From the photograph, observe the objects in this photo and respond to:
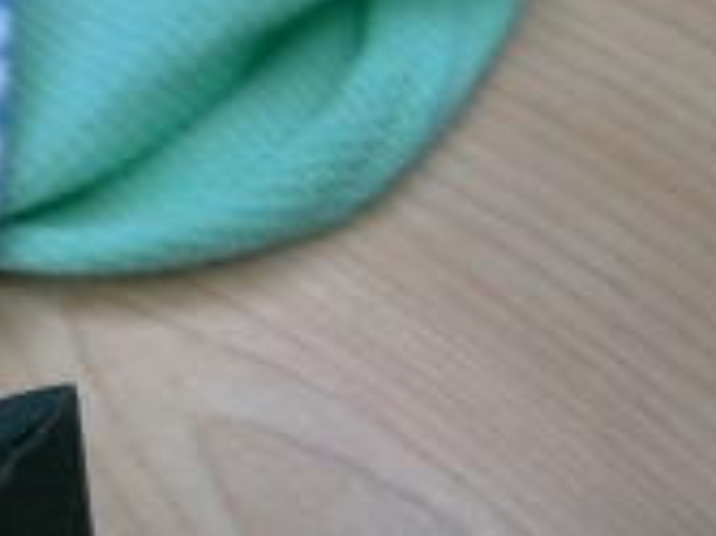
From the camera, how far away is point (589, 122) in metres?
0.155

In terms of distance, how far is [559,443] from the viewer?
0.419 feet

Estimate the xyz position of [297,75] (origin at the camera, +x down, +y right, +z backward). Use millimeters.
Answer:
(-30, -9, -152)

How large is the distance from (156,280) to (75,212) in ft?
0.052

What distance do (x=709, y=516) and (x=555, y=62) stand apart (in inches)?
3.18

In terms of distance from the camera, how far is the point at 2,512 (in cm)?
7.4

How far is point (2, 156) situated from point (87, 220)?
15 millimetres

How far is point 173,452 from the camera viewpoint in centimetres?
12.9

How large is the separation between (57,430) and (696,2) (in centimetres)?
13.7

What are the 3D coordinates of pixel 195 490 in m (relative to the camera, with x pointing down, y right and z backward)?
(0.030, -0.022, -0.126)

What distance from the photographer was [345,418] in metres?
0.131

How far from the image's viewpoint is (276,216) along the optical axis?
5.60 inches

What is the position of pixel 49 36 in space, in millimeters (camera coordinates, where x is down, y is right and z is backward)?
(-35, -47, -151)

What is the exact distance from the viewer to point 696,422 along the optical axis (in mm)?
129

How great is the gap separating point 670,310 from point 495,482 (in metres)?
0.039

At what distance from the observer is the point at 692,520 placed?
12.2 cm

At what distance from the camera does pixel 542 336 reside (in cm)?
13.6

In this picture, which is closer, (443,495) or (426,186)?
(443,495)

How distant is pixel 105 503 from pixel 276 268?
0.042 meters
